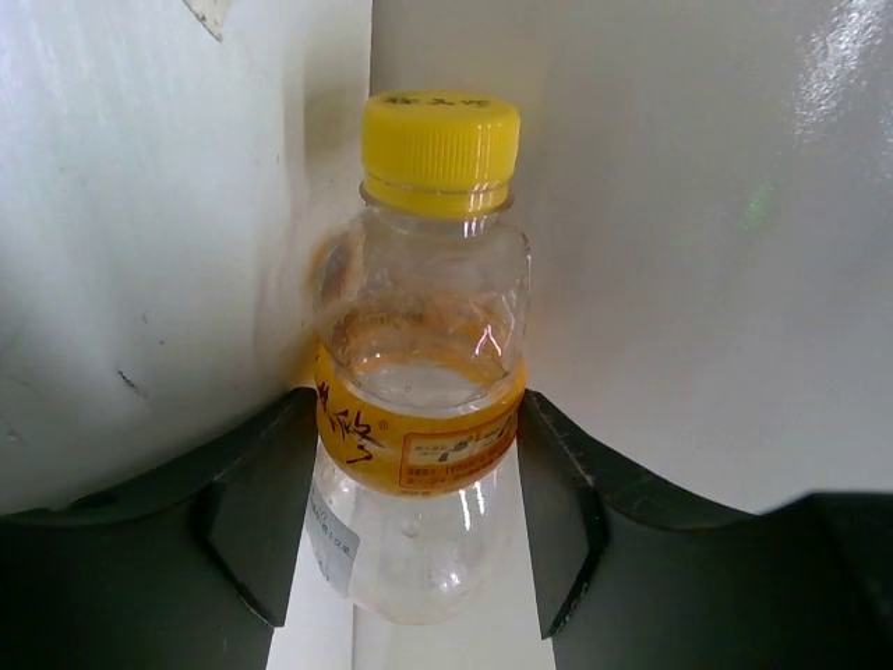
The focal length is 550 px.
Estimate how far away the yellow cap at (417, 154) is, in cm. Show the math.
Real size ≈ 3.0 cm
Opposite edges: (363, 154), (515, 154)
Size in pixels = 515 − 363 = 152 px
Depth = focal length × real size / size in pixels = 550 × 3.0 / 152 = 10.9 cm
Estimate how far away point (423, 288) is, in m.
0.115
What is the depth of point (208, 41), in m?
0.079
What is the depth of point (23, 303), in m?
0.066
